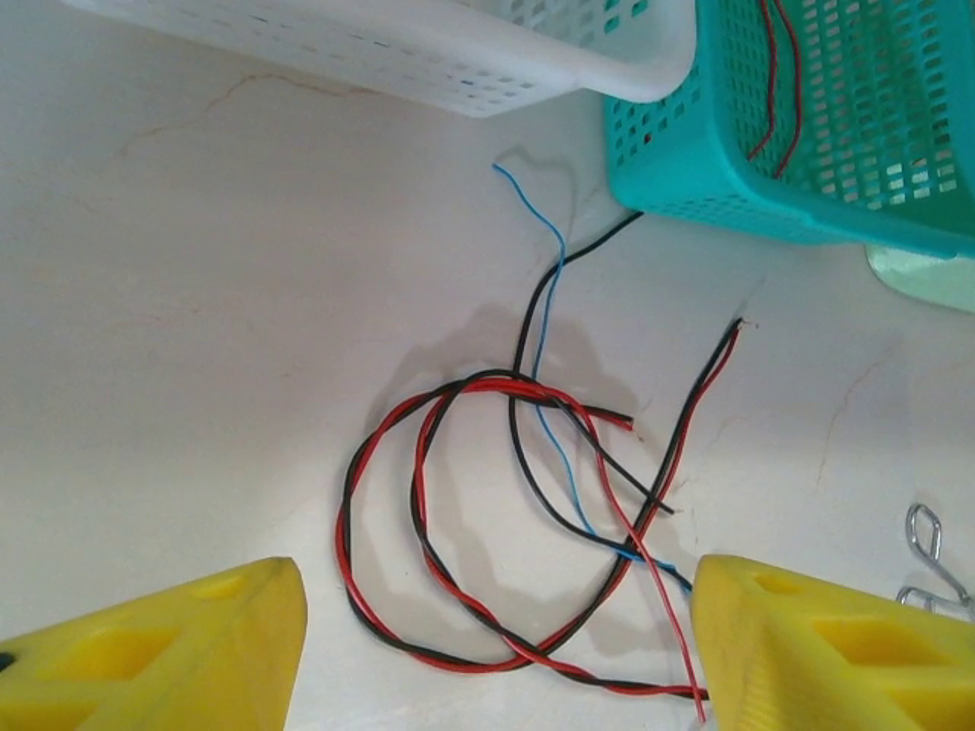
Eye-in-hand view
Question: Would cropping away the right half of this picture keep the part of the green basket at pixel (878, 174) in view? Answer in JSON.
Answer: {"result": "no"}

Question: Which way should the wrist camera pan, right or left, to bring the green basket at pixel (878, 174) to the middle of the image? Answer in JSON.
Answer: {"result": "right"}

